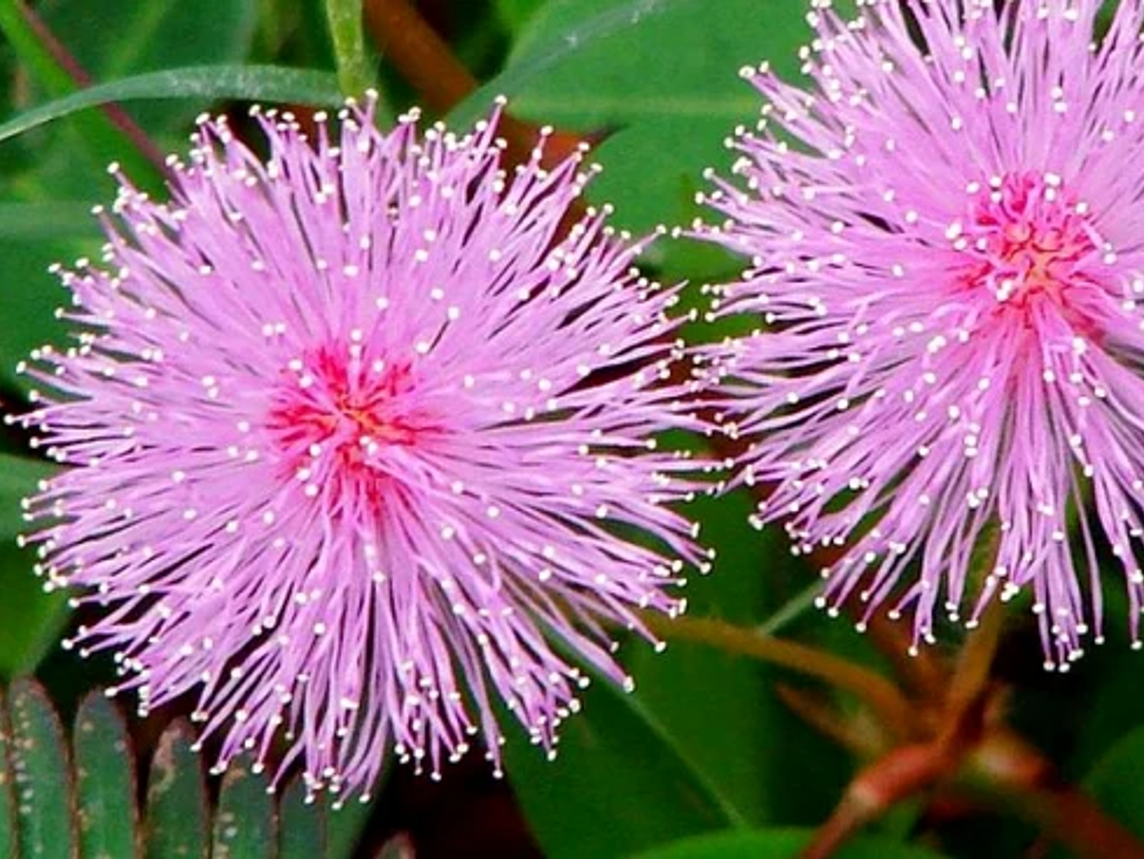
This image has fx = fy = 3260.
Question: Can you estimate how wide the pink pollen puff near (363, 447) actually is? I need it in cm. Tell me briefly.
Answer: The pink pollen puff near (363, 447) measures 2.0 cm across.

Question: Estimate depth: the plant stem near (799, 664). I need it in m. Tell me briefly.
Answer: The depth of the plant stem near (799, 664) is 0.098 m.

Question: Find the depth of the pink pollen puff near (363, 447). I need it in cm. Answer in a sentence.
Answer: The depth of the pink pollen puff near (363, 447) is 9.1 cm.

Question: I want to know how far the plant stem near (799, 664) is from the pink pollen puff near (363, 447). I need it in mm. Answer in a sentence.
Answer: The direct distance between the plant stem near (799, 664) and the pink pollen puff near (363, 447) works out to 16 mm.

